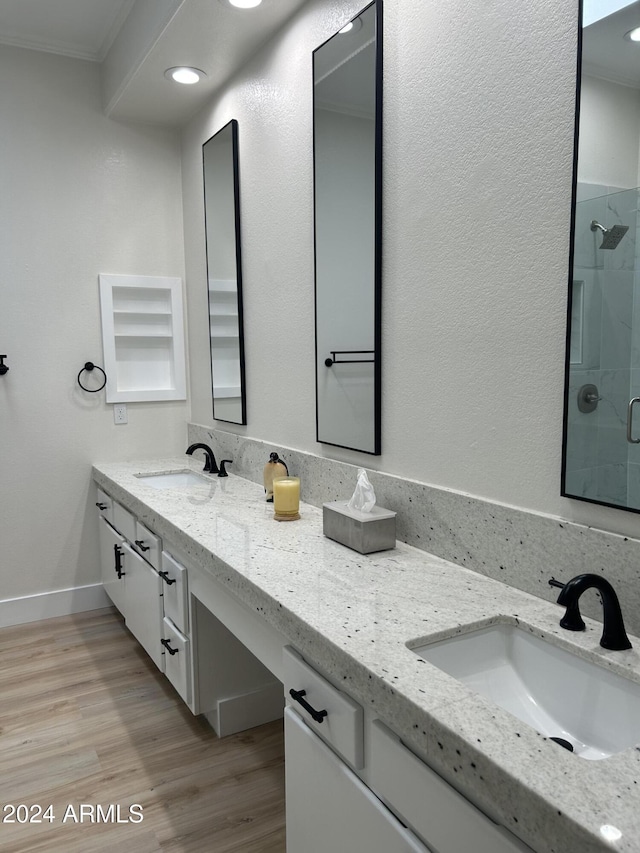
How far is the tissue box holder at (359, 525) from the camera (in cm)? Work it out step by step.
Edges: (322, 528), (396, 528)
Real span: about 19.8 cm
Apparent span = 396 - 322 = 74 px
Focal length: about 630 px
Distance = focal length * real span / apparent span = 630 * 19.8 / 74 = 168.6 cm
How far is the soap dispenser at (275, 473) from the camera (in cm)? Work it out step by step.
Edges: (283, 460), (265, 500)
Real span: about 16.4 cm
Apparent span = sqrt((283 - 265)^2 + (500 - 460)^2) = 44 px
Distance = focal length * real span / apparent span = 630 * 16.4 / 44 = 234.8 cm
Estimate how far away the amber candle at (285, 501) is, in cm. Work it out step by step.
Edges: (286, 477), (286, 521)
Real span: about 14.3 cm
Apparent span = 521 - 477 = 44 px
Distance = focal length * real span / apparent span = 630 * 14.3 / 44 = 204.8 cm
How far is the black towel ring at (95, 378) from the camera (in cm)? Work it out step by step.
Edges: (90, 361), (90, 394)
Real span: about 16.9 cm
Apparent span = 394 - 361 = 33 px
Distance = focal length * real span / apparent span = 630 * 16.9 / 33 = 322.6 cm
